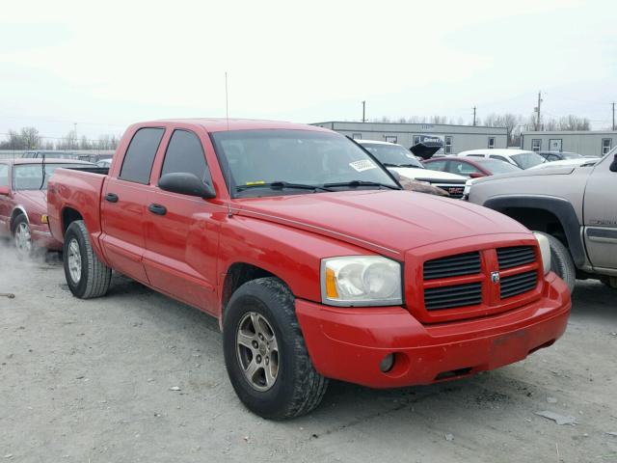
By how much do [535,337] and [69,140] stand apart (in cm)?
5243

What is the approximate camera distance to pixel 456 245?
3.41m

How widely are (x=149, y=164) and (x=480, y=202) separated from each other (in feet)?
11.2

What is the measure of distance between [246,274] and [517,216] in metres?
3.47

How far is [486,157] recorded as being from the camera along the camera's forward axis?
14602 mm

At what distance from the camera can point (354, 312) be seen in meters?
3.25

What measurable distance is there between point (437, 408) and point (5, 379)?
2.91 meters

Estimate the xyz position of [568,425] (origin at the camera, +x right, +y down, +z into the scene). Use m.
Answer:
(1.52, 1.13, 3.70)

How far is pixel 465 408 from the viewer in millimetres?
3939

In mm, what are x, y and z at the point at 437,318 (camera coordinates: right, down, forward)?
(675, 458, 3322)

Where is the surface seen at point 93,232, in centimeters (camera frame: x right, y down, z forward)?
(-209, 1, 614)

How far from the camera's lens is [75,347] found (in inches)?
198

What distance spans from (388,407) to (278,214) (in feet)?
4.56

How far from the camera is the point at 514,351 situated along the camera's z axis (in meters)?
3.52

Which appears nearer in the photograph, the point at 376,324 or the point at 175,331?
the point at 376,324

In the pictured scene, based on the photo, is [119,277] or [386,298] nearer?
[386,298]

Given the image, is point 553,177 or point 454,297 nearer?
point 454,297

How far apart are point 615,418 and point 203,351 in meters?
2.91

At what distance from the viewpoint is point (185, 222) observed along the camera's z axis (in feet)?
14.9

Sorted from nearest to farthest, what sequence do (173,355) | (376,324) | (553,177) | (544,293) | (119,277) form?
(376,324) → (544,293) → (173,355) → (553,177) → (119,277)

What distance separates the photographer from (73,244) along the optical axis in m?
6.55

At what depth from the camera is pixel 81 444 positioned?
136 inches

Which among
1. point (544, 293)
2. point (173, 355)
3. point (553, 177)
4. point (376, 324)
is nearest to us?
point (376, 324)
